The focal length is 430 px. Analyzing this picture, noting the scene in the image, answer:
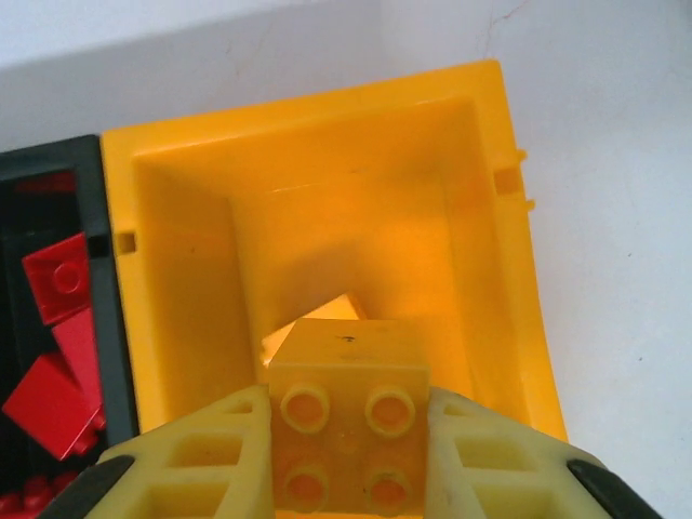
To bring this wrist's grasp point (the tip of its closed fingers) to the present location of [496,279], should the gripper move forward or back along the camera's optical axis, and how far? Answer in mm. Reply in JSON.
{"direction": "forward", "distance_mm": 31}

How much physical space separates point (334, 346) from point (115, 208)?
0.272ft

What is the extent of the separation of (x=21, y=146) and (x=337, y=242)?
0.564 feet

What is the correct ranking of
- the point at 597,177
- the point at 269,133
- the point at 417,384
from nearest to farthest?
the point at 417,384 < the point at 269,133 < the point at 597,177

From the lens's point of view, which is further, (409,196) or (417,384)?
(409,196)

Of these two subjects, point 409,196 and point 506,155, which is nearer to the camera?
point 506,155

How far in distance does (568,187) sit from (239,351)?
162 mm

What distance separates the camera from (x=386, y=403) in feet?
0.259

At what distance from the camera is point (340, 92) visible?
12.1 cm

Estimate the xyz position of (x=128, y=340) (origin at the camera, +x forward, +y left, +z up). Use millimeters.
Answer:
(130, 66, -25)

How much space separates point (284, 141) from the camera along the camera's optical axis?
0.133 m

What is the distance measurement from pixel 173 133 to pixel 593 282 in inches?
7.07

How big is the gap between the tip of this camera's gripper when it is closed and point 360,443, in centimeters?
1.4

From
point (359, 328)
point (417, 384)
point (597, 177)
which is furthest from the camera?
point (597, 177)

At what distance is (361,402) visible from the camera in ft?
0.261

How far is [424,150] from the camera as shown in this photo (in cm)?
15.8

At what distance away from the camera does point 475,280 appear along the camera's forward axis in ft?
0.499

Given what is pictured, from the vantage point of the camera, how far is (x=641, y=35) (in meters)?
0.187

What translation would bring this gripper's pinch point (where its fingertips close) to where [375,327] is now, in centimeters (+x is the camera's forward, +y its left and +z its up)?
(1.0, -0.6, 1.7)

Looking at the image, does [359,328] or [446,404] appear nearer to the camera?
[446,404]

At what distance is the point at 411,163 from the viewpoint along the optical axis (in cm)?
17.2

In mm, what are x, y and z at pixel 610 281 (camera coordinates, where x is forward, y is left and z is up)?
(187, -118, -10)

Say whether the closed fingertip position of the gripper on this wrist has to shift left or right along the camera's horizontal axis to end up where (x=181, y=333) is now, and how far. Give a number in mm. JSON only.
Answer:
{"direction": "left", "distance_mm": 53}

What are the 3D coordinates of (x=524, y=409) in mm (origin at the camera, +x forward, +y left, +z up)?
(119, -51, -42)

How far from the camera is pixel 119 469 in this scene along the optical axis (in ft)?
0.197

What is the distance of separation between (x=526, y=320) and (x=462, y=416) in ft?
0.160
